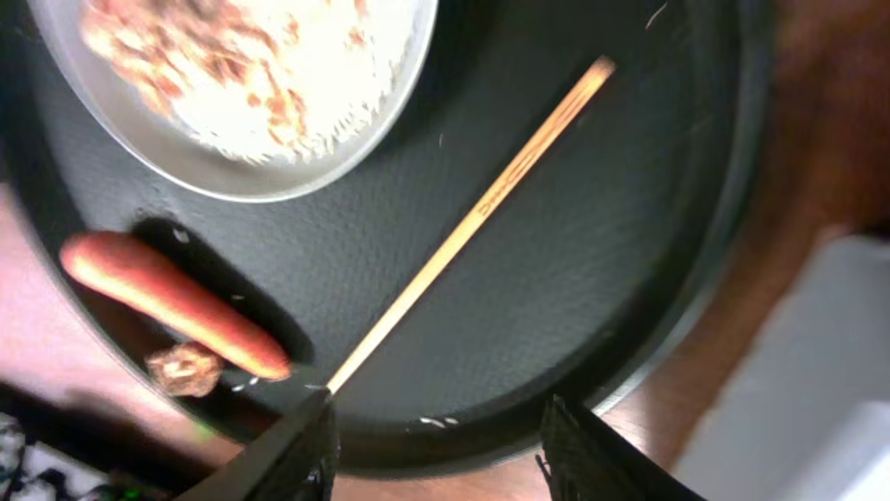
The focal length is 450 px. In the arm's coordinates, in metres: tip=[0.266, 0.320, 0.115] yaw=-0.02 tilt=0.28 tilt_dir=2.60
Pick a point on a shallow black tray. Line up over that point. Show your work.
Shallow black tray: pixel (570, 291)
Spot straight below the gripper: (506, 253)
Offset right in the picture ~ 0.030 m
Offset up in the picture ~ -0.015 m
Picture right, in the arm's axes = (cos(yaw), sin(yaw)) = (cos(-0.02), sin(-0.02)) = (1.000, -0.020)
Picture up, in the arm's axes = (-sin(yaw), cos(yaw)) = (0.020, 1.000)
Move = offset right * picture right + offset up * picture up = 0.030 * (1.000, -0.020) + (-0.015) * (0.020, 1.000) = (0.030, -0.016) m
New position = tip + move = (0.266, 0.320) + (0.030, -0.016) = (0.296, 0.304) m
Length of the move = sqrt(0.030**2 + (-0.016)**2) = 0.034 m
Lined up already (within 0.02 m)? 0.034 >= 0.02, so no
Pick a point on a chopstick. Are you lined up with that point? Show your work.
Chopstick: pixel (601, 70)
Spot straight below the gripper: (506, 253)
Offset right in the picture ~ 0.034 m
Offset up in the picture ~ 0.078 m
Picture right, in the arm's axes = (cos(yaw), sin(yaw)) = (cos(-0.02), sin(-0.02)) = (1.000, -0.020)
Picture up, in the arm's axes = (-sin(yaw), cos(yaw)) = (0.020, 1.000)
Move = offset right * picture right + offset up * picture up = 0.034 * (1.000, -0.020) + 0.078 * (0.020, 1.000) = (0.036, 0.077) m
New position = tip + move = (0.266, 0.320) + (0.036, 0.077) = (0.302, 0.397) m
Length of the move = sqrt(0.036**2 + 0.077**2) = 0.085 m
Lined up (within 0.02 m)? 0.085 >= 0.02, so no
